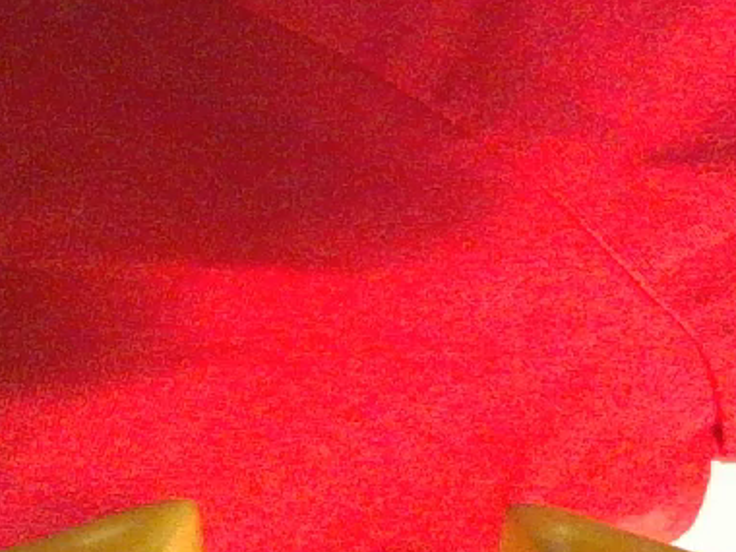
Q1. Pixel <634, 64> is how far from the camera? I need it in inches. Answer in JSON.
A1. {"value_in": 4.9}

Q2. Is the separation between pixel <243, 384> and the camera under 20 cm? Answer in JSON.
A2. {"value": true}

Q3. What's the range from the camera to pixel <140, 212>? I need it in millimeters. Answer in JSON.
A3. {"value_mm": 102}

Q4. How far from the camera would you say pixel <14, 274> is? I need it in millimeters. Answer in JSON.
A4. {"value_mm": 99}

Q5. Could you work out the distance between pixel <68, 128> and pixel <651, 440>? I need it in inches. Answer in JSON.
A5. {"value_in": 5.5}

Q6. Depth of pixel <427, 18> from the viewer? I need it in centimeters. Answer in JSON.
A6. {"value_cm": 10.9}

